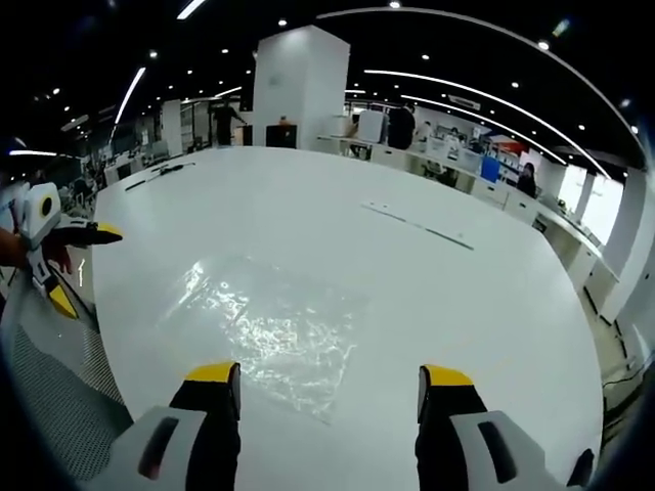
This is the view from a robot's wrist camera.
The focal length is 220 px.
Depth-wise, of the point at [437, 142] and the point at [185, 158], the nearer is the point at [185, 158].
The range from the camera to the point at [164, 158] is 3.59 m.
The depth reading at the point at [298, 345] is 0.21 m.
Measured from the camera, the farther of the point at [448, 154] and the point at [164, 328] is the point at [448, 154].
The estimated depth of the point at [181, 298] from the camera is 0.24 m.
